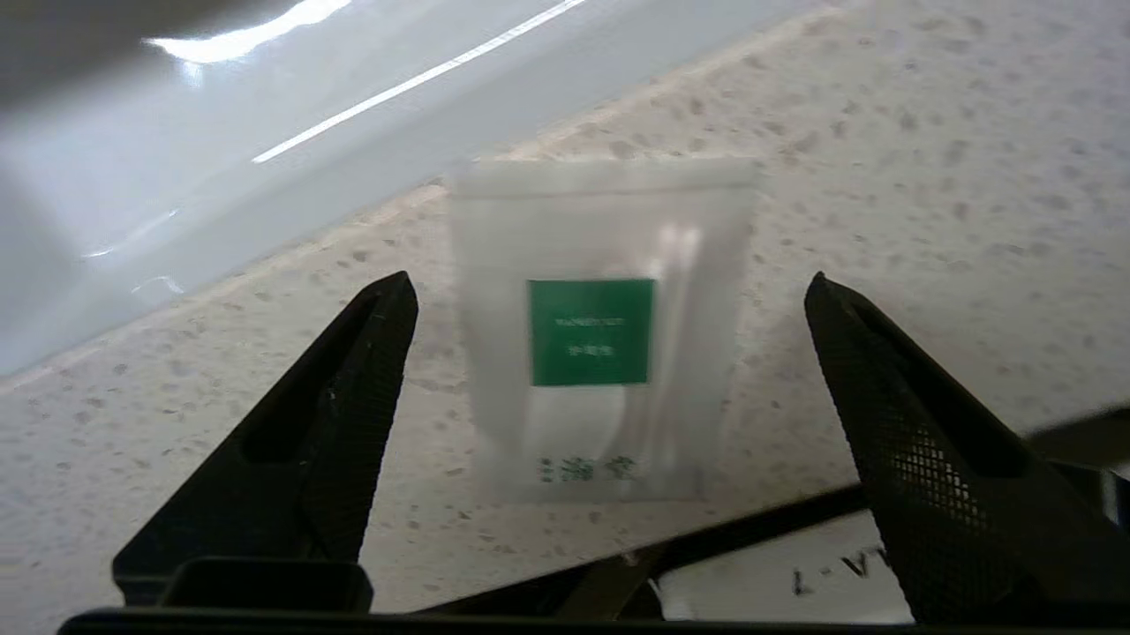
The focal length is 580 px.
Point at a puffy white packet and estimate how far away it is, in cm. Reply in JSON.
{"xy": [602, 243], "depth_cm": 13.2}
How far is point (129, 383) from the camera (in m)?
0.155
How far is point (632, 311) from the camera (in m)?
0.139
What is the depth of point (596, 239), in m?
0.131
